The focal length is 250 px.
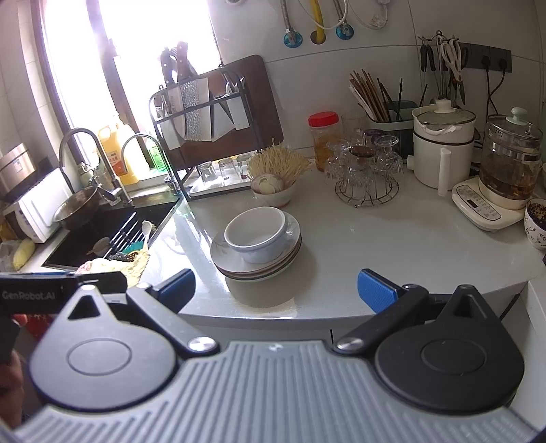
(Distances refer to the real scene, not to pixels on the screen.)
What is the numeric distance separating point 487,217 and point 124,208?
1219 millimetres

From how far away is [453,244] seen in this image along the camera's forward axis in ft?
1.34

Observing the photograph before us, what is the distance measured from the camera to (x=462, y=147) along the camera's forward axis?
1.502 feet

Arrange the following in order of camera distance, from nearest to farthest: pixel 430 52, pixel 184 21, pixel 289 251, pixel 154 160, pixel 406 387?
pixel 406 387 < pixel 289 251 < pixel 430 52 < pixel 184 21 < pixel 154 160

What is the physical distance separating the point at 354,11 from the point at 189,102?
1.807ft

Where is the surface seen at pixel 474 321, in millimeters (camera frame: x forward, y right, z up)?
(53, 59, -33)

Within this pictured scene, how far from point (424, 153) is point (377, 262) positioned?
31.1 cm

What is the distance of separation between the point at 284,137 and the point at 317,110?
0.14 metres

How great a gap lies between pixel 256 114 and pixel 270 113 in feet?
0.14

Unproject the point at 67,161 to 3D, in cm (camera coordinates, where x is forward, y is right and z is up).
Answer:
(106.8, -121.3, 28.3)

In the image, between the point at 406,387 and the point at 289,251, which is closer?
the point at 406,387

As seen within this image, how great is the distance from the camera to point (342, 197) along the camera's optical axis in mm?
622

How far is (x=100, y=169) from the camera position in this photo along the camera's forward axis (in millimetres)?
1030

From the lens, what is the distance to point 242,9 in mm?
580

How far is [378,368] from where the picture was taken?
0.149 ft

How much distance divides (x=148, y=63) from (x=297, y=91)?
625mm

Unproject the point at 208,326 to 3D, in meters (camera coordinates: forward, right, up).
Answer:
(0.437, -0.132, -0.223)

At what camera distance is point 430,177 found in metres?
0.55

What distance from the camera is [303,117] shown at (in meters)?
0.77

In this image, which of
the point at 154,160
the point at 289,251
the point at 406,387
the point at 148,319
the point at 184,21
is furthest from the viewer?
the point at 154,160

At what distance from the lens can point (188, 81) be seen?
0.59 meters

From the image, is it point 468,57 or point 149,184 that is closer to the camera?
point 468,57
